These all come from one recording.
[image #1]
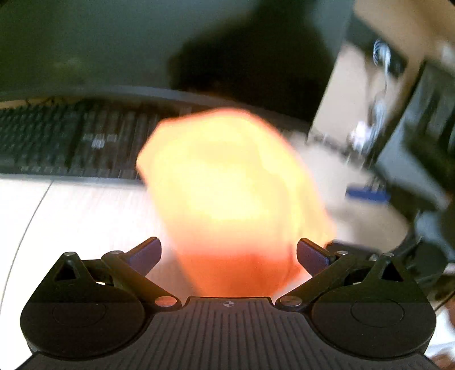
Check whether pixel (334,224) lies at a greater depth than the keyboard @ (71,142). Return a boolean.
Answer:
true
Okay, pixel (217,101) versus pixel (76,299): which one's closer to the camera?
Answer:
pixel (76,299)
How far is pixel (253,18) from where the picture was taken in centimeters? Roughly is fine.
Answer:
19
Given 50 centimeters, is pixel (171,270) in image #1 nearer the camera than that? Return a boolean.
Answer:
true
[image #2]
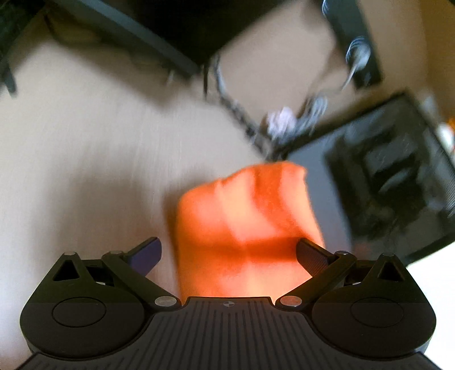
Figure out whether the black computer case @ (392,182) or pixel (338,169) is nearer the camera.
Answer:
black computer case @ (392,182)
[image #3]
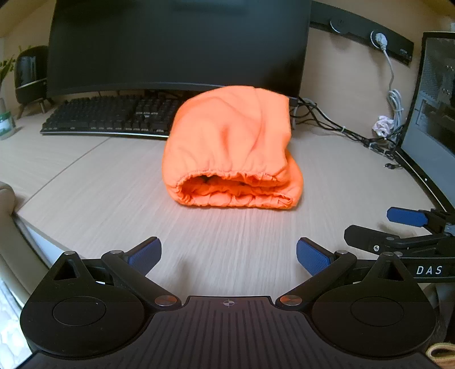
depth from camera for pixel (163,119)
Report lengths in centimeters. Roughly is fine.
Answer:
37
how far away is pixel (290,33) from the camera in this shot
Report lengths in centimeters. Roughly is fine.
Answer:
29
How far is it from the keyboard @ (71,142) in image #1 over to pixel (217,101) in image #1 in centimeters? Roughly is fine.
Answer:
20
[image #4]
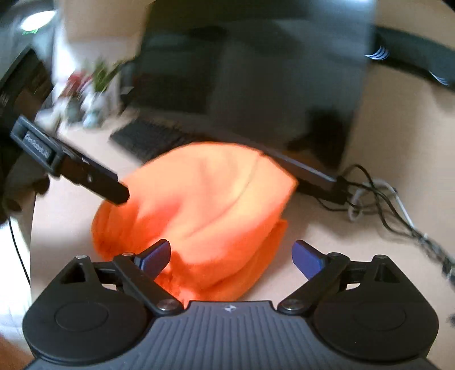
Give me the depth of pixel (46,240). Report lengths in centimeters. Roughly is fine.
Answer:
21
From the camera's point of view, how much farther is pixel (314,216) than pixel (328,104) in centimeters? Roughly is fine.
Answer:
10
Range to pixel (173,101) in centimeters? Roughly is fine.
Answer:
46
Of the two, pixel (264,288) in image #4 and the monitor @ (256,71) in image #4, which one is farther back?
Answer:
monitor @ (256,71) in image #4
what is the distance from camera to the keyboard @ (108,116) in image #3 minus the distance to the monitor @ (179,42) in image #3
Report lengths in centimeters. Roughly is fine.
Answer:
5
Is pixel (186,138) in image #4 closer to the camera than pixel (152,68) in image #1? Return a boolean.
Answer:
false
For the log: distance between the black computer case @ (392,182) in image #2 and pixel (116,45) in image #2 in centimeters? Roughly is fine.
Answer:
54
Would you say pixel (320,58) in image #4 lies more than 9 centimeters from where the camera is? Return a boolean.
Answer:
true
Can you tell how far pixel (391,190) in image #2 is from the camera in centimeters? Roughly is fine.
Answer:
34
